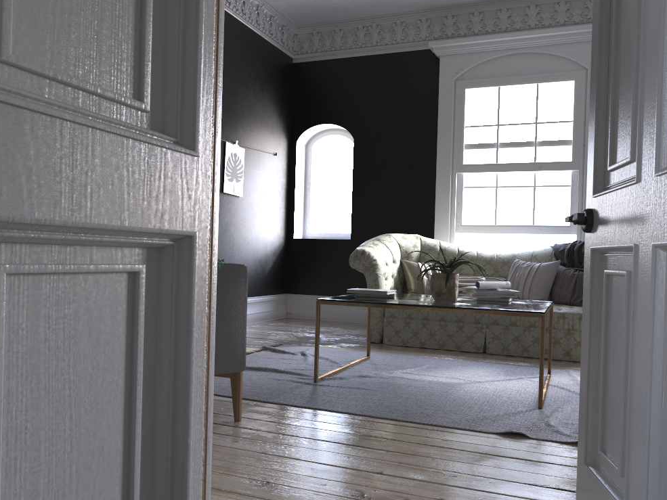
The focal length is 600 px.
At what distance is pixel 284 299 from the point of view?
810 centimetres

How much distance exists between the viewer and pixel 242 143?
7.06m

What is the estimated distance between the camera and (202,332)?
1275 mm

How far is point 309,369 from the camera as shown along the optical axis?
14.5 feet

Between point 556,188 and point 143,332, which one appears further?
point 556,188

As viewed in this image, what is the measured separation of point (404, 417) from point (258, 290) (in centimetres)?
451

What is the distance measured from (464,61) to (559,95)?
1.18 metres

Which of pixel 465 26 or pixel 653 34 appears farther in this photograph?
pixel 465 26

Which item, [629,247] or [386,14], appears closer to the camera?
[629,247]

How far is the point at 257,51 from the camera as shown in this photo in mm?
7333

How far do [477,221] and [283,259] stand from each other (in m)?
2.60

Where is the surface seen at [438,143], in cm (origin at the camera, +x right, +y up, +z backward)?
(127, 129, -728)

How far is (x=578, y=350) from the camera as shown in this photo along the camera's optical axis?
17.0 ft

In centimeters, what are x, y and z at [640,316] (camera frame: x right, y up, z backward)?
(76, -17, -148)

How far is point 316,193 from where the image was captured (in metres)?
8.41

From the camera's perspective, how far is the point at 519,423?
3116mm

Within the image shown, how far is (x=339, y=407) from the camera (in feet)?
10.9

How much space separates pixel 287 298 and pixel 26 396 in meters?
7.24

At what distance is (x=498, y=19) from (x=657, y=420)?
6.65m

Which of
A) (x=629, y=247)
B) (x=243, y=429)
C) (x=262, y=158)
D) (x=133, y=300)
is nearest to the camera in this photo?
(x=133, y=300)

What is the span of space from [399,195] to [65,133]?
22.3ft

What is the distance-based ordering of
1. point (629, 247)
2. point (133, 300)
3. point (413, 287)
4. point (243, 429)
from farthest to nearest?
point (413, 287), point (243, 429), point (629, 247), point (133, 300)

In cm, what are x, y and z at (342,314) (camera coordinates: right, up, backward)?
(11, -85, -781)
